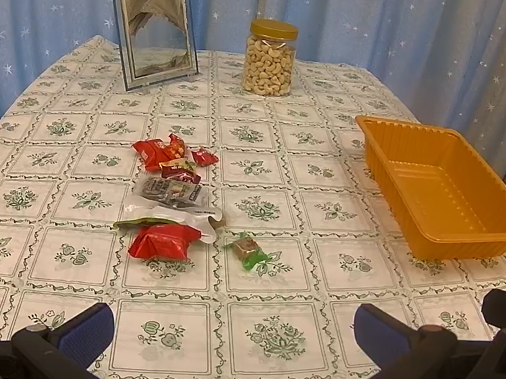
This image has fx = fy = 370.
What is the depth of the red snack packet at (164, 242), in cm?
37.0
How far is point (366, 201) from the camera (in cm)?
48.3
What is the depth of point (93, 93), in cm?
63.8
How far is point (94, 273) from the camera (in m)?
0.35
